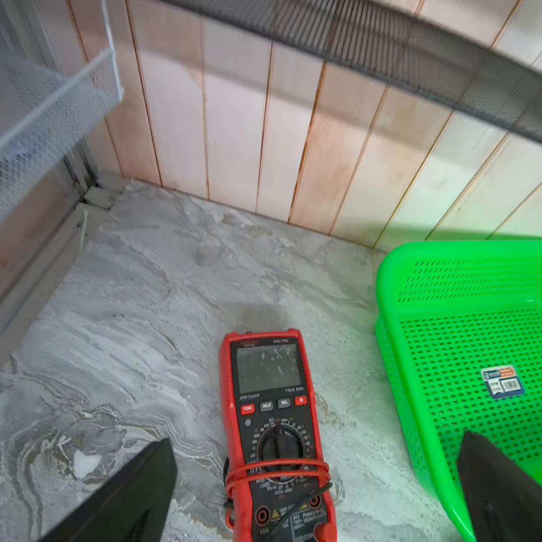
Tell me how the hand must move, in its own frame, to be at the multimeter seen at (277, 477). Use millimetres.

Left 29 mm, down 139 mm, forward 77 mm.

